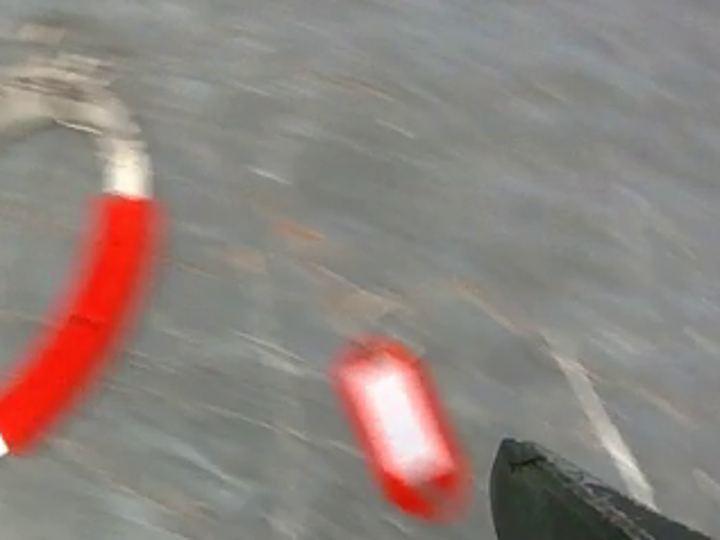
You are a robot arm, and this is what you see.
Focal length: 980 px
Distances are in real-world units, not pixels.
the point at 325,178–the point at 269,218 distance:
21 millimetres
the point at 287,495–the point at 71,248 distance:
93 millimetres
the point at 421,14–the point at 250,386 distance:
127 millimetres
the point at 421,14 camera depth:
309 millimetres
the point at 71,248 camera depth:
273 millimetres
the point at 250,386 distance from lens:
263 millimetres
